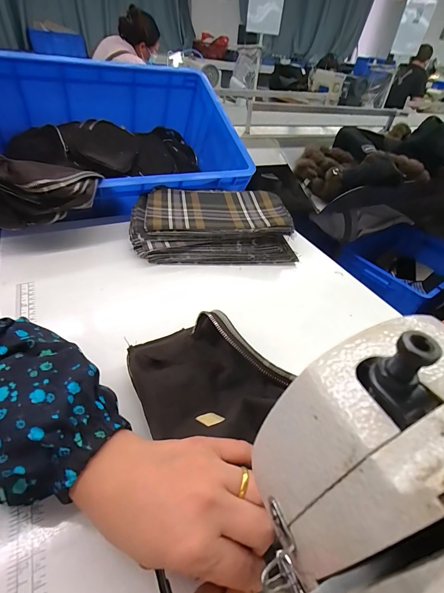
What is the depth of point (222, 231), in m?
0.528
